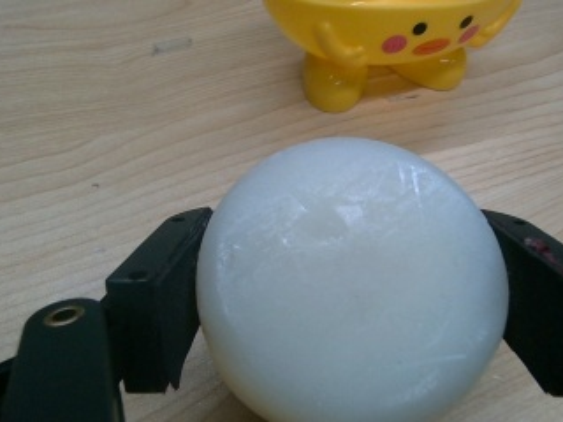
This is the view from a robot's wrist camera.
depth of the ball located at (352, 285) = 7.0 cm
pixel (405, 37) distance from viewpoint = 14.6 cm
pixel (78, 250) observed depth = 14.7 cm
